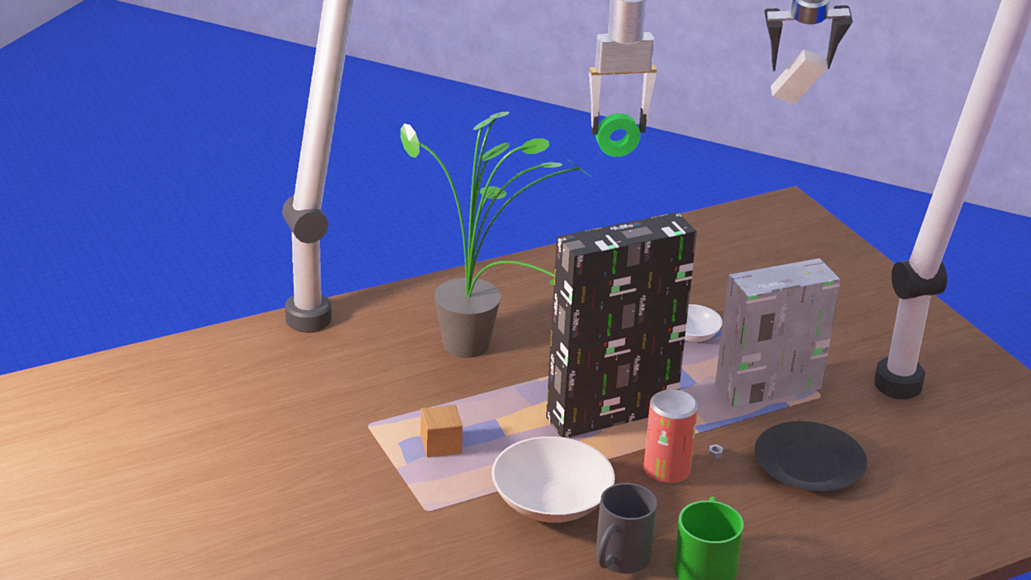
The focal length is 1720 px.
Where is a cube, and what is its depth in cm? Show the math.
Location: (441, 430)
Edge pixels: (439, 407), (444, 454)
Size in the image = √((444 - 439)² + (454 - 407)²) = 47 px
Physical size ≈ 6.7 cm
Distance from the camera = focal length × physical size / size in the image = 1720 × 6.7 / 47 = 245.2 cm
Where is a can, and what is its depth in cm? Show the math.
Location: (670, 436)
Edge pixels: (664, 482), (675, 389)
Size in the image = √((675 - 664)² + (482 - 389)²) = 94 px
Physical size ≈ 13.3 cm
Distance from the camera = focal length × physical size / size in the image = 1720 × 13.3 / 94 = 243.4 cm
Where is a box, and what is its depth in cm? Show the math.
Location: (776, 331)
Edge pixels: (769, 400), (786, 264)
Size in the image = √((786 - 769)² + (400 - 264)²) = 137 px
Physical size ≈ 21.3 cm
Distance from the camera = focal length × physical size / size in the image = 1720 × 21.3 / 137 = 267.4 cm
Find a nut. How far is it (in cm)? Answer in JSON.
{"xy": [715, 451], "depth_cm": 247.7}
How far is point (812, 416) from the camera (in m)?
2.557
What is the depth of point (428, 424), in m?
2.420
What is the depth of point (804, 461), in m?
2.461
